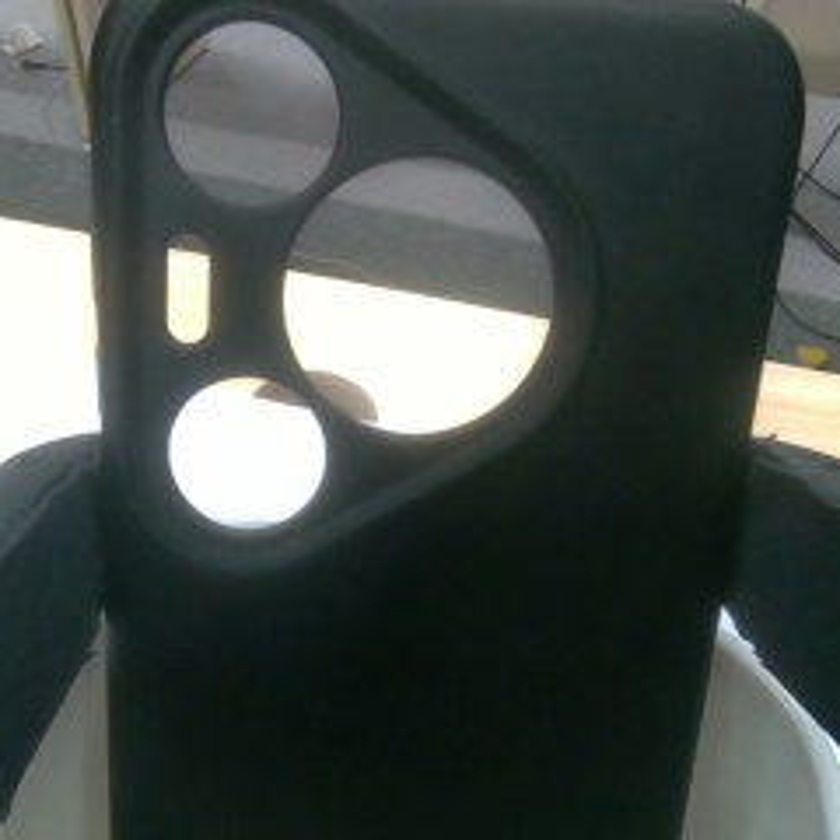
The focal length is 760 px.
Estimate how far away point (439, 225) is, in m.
1.523
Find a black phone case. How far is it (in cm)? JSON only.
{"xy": [411, 663], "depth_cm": 9.1}
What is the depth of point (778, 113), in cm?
7.8
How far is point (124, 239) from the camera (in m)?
0.081
